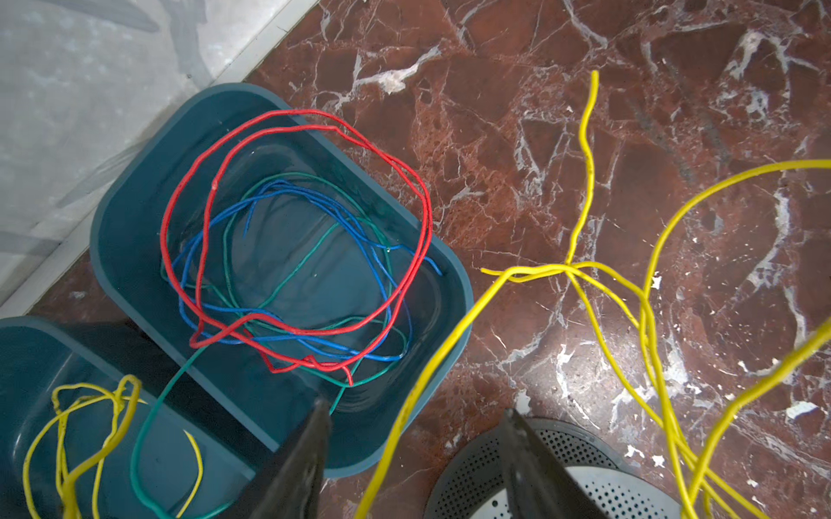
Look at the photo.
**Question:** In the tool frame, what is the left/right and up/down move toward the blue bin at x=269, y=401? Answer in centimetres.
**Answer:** 10.0 cm to the left, then 8.9 cm down

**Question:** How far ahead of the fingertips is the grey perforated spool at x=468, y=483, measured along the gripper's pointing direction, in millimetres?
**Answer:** 74 mm

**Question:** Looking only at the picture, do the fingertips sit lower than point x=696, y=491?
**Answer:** no

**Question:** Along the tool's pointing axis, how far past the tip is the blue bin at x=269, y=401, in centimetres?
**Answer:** 8.2 cm

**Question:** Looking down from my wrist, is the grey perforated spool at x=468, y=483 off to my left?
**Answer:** no

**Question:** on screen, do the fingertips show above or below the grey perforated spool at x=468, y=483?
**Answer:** above

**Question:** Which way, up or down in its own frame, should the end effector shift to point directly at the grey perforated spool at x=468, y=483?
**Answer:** down

